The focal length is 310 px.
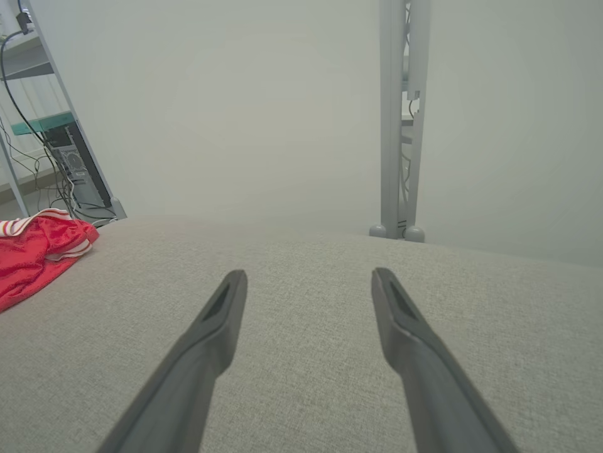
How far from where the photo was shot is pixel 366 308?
276 mm

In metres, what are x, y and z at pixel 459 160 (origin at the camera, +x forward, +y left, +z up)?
(0.560, -0.287, 0.119)

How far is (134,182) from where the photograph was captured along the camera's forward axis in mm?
1052

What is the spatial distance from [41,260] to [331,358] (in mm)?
408

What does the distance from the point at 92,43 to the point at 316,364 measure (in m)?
1.029

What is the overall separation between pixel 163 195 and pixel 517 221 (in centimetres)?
96.4

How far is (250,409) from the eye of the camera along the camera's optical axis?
204mm

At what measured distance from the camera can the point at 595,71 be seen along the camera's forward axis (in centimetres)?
41.2

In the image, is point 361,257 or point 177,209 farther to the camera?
point 177,209

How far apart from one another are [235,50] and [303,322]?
0.609m

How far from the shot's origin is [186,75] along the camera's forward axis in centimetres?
74.1

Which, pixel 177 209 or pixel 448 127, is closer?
pixel 448 127

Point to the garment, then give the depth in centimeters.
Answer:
(4, 263), 38.5 centimeters

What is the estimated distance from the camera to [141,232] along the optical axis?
0.509 m

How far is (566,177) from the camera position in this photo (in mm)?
490

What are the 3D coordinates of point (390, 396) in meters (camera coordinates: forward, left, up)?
(0.199, -0.057, -0.110)

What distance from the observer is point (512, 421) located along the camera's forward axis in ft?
0.575

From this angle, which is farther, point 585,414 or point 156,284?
point 156,284
